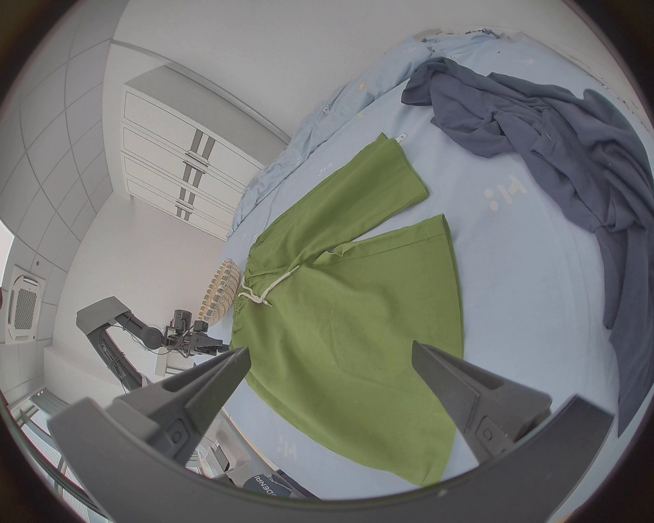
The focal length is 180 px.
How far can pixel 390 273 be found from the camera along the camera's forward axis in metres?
0.19

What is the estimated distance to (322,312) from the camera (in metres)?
0.23

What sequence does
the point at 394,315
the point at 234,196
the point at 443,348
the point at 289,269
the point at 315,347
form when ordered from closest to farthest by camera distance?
the point at 443,348 < the point at 394,315 < the point at 315,347 < the point at 289,269 < the point at 234,196

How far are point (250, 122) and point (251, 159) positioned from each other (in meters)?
0.46

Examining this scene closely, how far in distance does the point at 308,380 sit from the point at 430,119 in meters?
0.47

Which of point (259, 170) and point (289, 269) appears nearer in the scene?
point (289, 269)

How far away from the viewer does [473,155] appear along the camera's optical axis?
0.545 feet

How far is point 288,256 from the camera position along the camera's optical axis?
0.36 meters

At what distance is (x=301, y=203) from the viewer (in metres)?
0.46

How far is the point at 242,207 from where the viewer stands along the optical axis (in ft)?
3.47

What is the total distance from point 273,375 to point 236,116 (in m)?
1.89

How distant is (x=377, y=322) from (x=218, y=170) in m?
1.77

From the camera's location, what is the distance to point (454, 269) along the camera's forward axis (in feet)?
0.47

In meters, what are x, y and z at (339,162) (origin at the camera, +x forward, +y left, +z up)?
(0.423, -0.034, 0.260)

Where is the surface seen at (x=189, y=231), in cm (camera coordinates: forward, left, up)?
(230.6, 212.6, 47.9)

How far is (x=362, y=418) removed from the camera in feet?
0.45

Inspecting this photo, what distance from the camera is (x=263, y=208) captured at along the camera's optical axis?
0.79m

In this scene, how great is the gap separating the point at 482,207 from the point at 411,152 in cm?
16.6

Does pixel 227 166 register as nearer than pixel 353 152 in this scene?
No

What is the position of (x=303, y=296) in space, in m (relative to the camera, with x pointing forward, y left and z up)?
(0.269, 0.035, -0.054)

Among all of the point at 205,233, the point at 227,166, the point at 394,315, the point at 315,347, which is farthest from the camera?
the point at 205,233

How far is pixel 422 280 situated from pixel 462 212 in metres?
0.09

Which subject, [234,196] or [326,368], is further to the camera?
[234,196]
